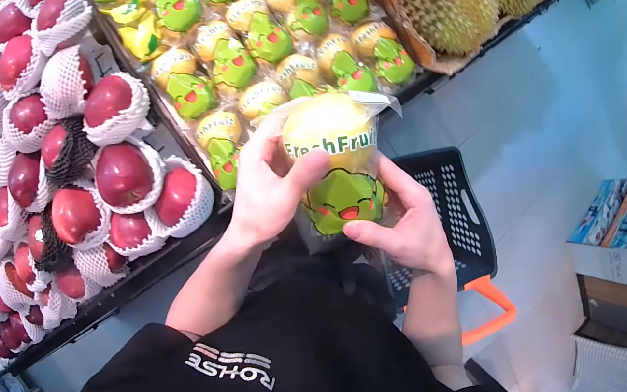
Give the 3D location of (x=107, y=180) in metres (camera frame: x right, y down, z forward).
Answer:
(-0.273, -0.016, 0.326)

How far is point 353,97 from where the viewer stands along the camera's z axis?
20.5cm

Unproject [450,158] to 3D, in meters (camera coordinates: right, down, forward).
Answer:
(0.506, -0.130, 1.010)

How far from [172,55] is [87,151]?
0.619 ft

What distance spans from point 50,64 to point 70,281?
351 millimetres

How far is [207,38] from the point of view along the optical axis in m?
0.377

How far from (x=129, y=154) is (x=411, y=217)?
1.182 ft

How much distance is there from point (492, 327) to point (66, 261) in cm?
93.4

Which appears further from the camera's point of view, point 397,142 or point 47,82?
point 397,142

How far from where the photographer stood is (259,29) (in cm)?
39.3

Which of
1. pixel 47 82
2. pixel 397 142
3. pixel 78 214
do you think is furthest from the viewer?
pixel 397 142

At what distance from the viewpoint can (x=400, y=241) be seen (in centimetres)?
25.8

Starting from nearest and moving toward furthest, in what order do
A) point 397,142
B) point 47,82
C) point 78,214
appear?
point 47,82 < point 78,214 < point 397,142

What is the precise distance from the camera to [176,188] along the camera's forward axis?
40.2 cm

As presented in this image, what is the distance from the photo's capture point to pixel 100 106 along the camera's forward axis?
0.987ft

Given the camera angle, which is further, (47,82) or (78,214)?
(78,214)

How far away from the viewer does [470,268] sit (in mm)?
879

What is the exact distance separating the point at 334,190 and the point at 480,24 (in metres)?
0.395

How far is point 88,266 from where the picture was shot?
0.370 metres

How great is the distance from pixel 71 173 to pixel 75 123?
0.244 ft

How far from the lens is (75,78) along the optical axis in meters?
0.273

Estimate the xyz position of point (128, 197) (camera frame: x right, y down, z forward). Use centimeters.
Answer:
(-25.7, 0.5, 35.7)
